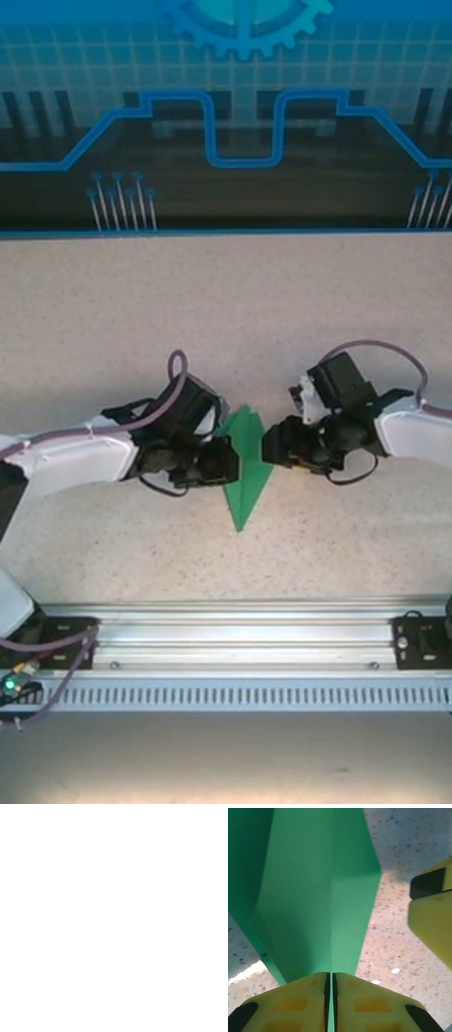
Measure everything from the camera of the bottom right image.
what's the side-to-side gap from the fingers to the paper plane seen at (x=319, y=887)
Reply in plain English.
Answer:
The lateral shift required before the jaws line up with the paper plane seen at (x=319, y=887) is 8 millimeters to the left.
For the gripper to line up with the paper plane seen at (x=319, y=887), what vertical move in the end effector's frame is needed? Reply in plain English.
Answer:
In the end effector frame, the vertical misalignment between the approach axis and the paper plane seen at (x=319, y=887) is 30 millimeters up.
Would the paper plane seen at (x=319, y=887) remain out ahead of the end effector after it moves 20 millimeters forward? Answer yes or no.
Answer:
Yes.
